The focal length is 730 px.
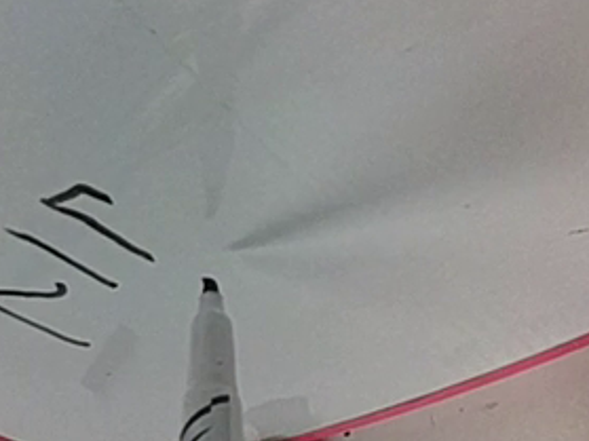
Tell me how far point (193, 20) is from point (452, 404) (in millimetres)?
179

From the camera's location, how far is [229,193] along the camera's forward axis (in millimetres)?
140

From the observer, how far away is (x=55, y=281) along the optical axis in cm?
16.2

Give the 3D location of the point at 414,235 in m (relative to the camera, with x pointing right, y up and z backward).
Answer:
(0.026, -0.003, -0.154)

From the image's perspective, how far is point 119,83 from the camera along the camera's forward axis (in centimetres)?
11.5

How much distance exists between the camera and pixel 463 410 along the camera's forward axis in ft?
0.781

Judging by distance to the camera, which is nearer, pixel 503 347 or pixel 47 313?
pixel 47 313

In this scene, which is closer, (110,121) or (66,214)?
(110,121)

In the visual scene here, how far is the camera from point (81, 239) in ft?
0.490

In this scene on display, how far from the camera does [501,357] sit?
0.208m

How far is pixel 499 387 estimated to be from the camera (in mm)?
233

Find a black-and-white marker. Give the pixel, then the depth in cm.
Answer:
[207, 439], 10.6 cm

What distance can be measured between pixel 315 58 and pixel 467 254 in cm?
6.9

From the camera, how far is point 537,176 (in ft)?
0.464

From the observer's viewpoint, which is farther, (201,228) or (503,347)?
(503,347)

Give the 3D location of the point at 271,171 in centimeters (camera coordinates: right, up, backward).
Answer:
(-0.4, 0.9, -13.5)

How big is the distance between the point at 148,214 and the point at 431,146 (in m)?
0.057
